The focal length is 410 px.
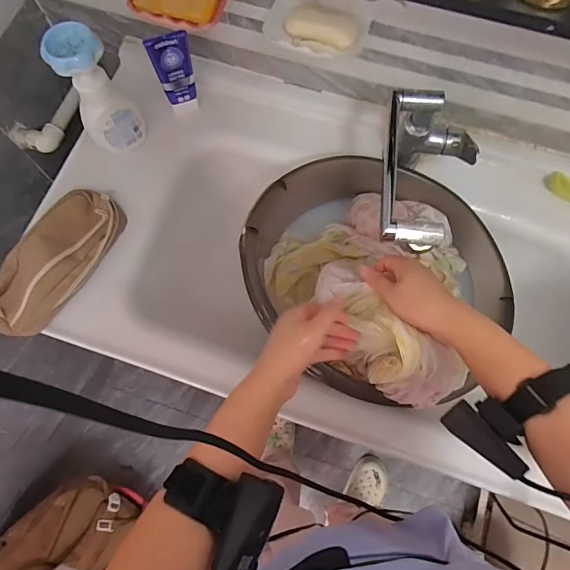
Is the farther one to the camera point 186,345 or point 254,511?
point 186,345

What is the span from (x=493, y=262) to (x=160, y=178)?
0.555 m

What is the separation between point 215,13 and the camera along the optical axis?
0.542 meters

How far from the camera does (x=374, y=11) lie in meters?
0.520

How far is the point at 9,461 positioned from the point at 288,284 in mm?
984

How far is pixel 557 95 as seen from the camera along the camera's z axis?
1.790 feet

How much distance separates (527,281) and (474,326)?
0.335 metres

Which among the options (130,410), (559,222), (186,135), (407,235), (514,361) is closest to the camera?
(514,361)

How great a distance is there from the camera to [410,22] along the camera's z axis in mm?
524

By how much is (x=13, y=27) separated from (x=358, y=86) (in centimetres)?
58.2

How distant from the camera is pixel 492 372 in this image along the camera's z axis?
0.356 metres

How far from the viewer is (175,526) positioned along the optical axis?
31.7cm

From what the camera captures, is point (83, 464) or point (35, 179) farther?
point (83, 464)

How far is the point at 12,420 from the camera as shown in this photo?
1064 millimetres

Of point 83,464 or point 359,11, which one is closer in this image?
point 359,11

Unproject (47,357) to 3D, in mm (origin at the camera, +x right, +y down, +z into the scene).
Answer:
(-636, 195, 1104)

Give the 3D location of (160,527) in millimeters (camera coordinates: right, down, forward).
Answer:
(-94, 183, 311)

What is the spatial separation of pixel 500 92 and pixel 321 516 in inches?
46.66

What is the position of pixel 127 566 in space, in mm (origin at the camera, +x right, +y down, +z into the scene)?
(-110, 196, 287)

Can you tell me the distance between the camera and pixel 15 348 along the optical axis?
937 millimetres

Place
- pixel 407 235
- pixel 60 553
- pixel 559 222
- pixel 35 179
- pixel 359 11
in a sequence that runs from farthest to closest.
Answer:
pixel 60 553 > pixel 35 179 > pixel 559 222 > pixel 359 11 > pixel 407 235

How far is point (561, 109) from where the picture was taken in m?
0.562

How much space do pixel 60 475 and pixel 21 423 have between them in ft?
1.100
